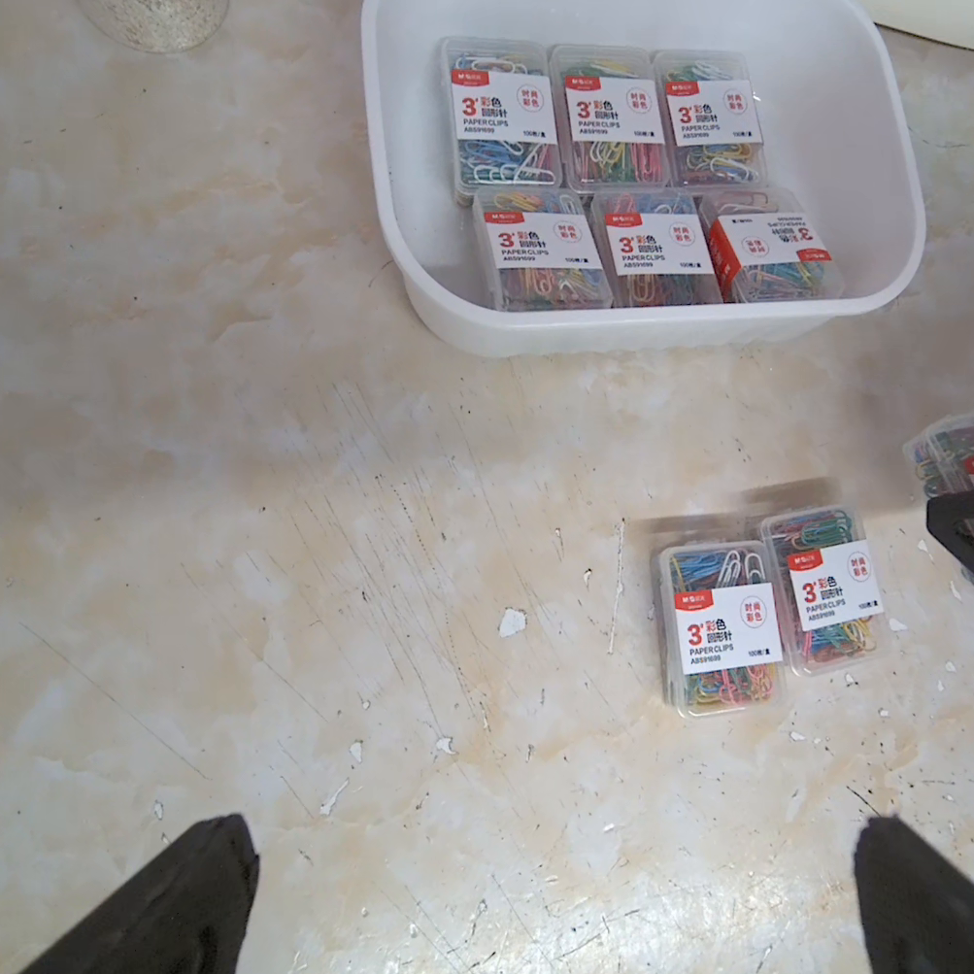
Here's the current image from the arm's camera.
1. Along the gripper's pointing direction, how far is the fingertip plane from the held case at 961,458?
About 186 mm along the axis.
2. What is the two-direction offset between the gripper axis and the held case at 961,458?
Go 177 mm right and 21 mm down.
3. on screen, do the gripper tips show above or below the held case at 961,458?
The gripper tips appear below the held case at 961,458 in the shot.
